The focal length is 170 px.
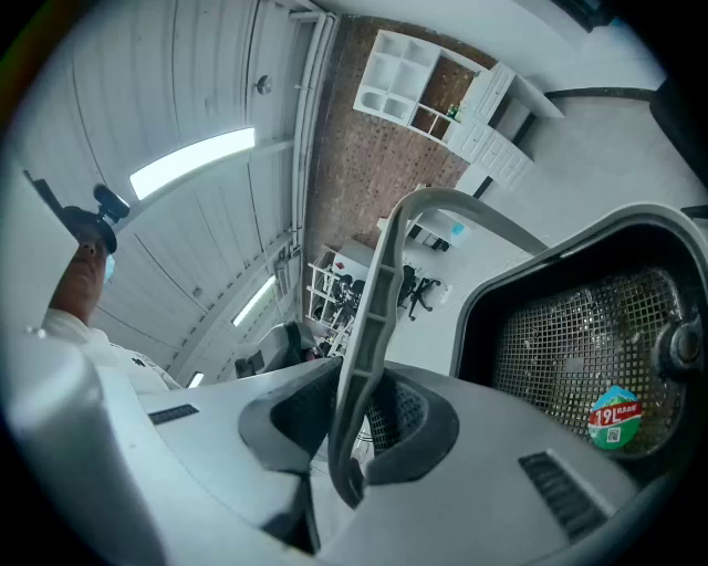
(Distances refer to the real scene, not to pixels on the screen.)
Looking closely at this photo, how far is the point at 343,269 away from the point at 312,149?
2056 millimetres

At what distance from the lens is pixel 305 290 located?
4.633 m

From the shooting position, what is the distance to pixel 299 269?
14.208ft

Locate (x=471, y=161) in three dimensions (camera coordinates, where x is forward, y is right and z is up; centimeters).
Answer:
(118.0, 110.3, 110.3)

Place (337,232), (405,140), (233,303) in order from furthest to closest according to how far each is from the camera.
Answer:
(337,232) → (233,303) → (405,140)

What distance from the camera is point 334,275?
321.9 cm

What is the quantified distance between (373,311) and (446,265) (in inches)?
92.45

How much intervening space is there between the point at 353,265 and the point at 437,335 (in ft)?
5.822

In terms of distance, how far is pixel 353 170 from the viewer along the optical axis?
2256 millimetres

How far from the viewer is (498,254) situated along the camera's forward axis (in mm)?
1181

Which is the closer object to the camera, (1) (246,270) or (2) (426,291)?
(2) (426,291)

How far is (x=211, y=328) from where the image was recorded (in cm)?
210.7

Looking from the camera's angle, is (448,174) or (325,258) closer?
(448,174)

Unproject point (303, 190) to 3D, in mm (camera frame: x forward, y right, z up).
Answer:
(2568, -841, 1504)

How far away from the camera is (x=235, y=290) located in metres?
2.497

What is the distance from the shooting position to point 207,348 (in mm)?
2309

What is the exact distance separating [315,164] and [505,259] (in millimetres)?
2787

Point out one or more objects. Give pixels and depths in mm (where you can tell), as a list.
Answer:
- container (575,343)
- handle (374,321): 86 mm
